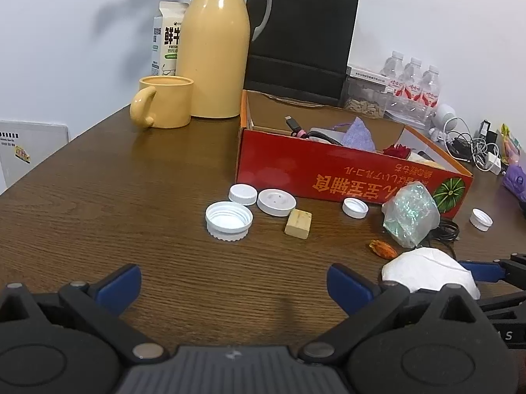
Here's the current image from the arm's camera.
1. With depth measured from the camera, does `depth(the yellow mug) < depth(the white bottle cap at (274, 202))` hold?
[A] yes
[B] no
[B] no
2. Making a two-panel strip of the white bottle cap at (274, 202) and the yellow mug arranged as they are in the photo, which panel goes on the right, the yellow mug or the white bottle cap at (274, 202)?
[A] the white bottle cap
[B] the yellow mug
[A] the white bottle cap
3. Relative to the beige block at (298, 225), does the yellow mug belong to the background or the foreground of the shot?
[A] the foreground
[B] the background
[B] the background
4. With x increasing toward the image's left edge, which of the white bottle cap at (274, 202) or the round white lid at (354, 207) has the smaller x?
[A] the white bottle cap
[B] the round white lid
[B] the round white lid
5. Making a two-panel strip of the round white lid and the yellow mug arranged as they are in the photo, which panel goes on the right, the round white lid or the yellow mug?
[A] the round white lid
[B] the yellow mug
[A] the round white lid
